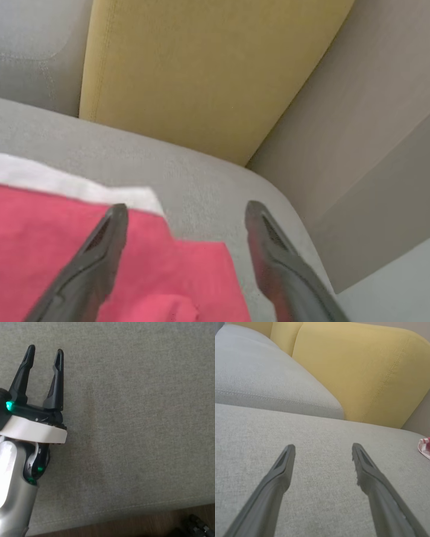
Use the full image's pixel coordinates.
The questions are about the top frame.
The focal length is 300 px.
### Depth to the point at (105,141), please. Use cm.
Roughly 32.0 cm from the viewpoint.

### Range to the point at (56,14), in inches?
Looks like 21.2 in.

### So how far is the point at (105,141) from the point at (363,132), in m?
roughly 0.300 m

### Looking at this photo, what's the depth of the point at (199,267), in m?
0.209 m or so.

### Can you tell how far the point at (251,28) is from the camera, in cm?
37.2 cm.

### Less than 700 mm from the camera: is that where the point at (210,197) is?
yes

